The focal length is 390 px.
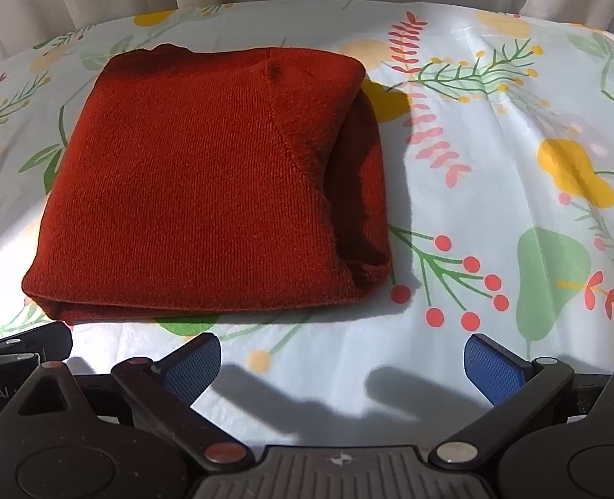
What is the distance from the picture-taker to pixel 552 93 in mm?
306

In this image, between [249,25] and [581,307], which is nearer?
[581,307]

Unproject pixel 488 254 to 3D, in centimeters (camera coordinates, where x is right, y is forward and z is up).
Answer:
(11.6, 23.2, -0.4)

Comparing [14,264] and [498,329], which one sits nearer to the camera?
[498,329]

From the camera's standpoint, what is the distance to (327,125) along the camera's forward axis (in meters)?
0.234

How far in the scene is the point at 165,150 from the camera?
0.751 ft

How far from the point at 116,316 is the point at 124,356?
0.027 meters

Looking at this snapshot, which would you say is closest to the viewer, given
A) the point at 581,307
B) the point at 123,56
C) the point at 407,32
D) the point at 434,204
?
the point at 581,307

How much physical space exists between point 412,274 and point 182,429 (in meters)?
0.186

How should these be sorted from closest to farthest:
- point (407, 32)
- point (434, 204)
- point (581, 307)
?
point (581, 307), point (434, 204), point (407, 32)

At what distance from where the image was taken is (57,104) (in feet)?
1.191

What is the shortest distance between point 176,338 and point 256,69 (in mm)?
198

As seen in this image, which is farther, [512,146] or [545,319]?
[512,146]

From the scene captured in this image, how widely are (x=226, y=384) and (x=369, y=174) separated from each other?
154 millimetres

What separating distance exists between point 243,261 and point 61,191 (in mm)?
142

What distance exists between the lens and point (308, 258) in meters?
0.193

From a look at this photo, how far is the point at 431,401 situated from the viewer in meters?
0.193

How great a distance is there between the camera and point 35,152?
329 mm

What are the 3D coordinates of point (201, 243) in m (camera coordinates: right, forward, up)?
(-0.056, 0.204, 0.003)

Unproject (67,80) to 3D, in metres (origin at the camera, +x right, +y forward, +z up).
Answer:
(-0.301, 0.383, 0.204)

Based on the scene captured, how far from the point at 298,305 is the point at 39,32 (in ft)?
2.056

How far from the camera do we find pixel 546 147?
0.264 metres

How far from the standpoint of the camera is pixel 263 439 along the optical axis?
0.633 feet
